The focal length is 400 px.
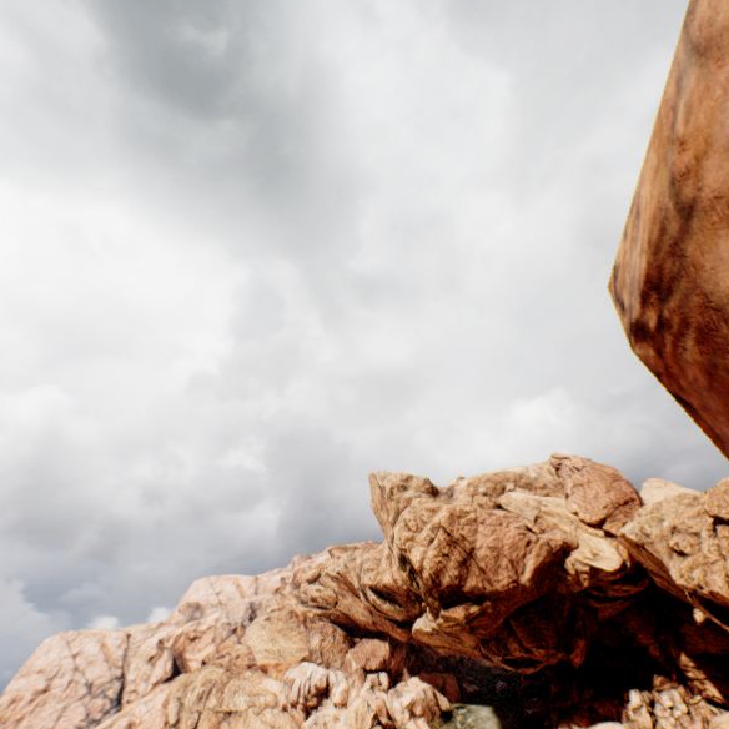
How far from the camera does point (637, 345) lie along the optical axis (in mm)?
3937

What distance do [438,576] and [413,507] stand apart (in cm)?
1159

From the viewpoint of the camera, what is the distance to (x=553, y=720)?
2293 inches

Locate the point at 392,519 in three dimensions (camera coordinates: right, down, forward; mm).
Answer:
(5031, 27048, 69319)

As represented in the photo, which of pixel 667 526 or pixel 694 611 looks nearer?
pixel 667 526

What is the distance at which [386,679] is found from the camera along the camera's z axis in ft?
256

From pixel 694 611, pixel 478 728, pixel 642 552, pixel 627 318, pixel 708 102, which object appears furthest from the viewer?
pixel 478 728

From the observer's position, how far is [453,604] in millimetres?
56880

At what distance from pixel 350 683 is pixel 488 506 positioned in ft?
148

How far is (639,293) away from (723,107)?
172cm

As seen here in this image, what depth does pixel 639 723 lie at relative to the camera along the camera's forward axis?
55.4 m

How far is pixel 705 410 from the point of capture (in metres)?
3.33

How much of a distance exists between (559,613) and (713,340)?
2849 inches

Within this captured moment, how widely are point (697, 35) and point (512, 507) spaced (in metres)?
70.6

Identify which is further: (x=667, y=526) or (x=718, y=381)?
(x=667, y=526)

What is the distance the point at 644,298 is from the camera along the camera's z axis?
364cm

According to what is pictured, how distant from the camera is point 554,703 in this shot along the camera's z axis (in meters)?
59.7

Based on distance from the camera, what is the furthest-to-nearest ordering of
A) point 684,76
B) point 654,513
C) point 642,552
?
point 642,552, point 654,513, point 684,76

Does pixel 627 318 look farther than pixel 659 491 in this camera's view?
No

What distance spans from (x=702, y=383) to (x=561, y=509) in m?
72.5

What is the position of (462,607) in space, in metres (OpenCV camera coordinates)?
(13.88, 34.10, 55.85)

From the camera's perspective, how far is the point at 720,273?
103 inches

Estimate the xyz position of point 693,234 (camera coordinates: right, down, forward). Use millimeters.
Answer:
(2320, -917, 2812)
